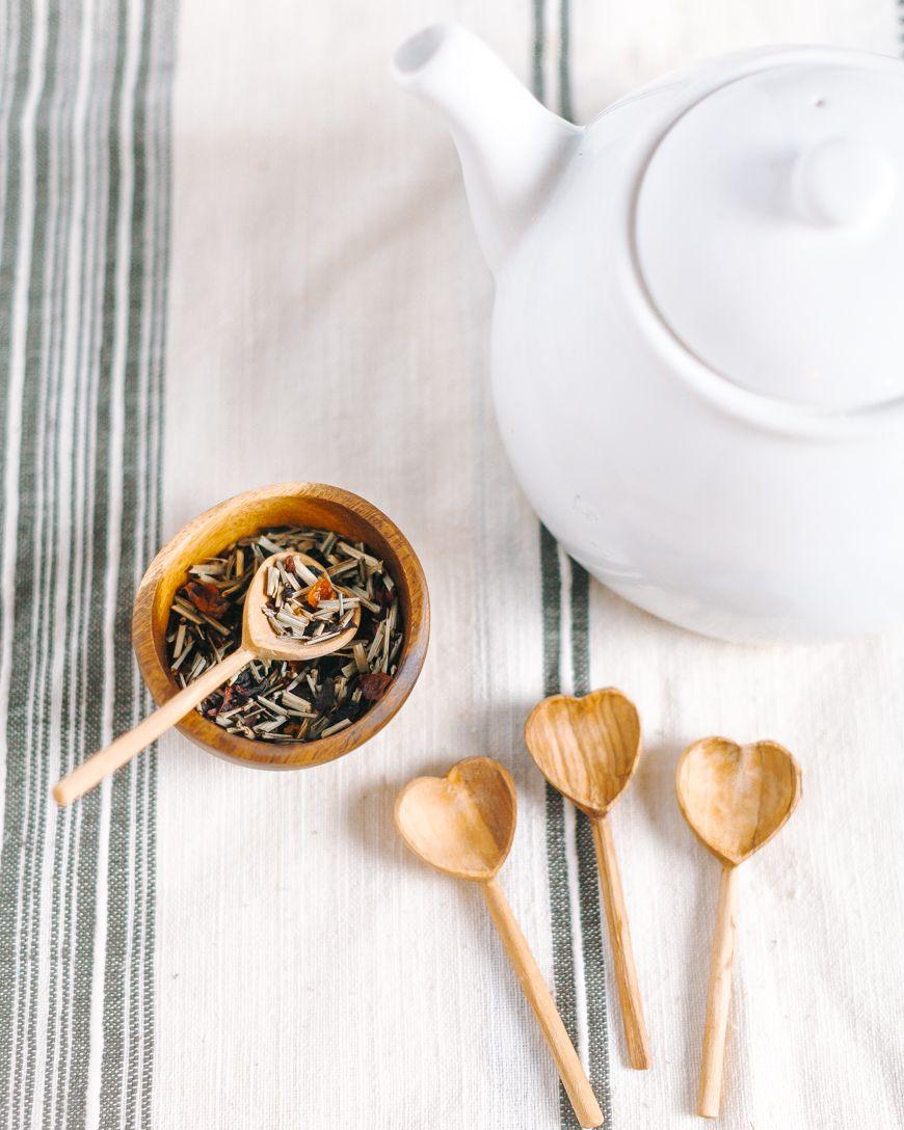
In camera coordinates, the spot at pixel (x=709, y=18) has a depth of 52.0 centimetres.
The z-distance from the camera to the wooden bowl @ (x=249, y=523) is 45.6 centimetres.
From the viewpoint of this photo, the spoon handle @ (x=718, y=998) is 44.3 centimetres away.
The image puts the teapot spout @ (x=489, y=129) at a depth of 39.0 centimetres.
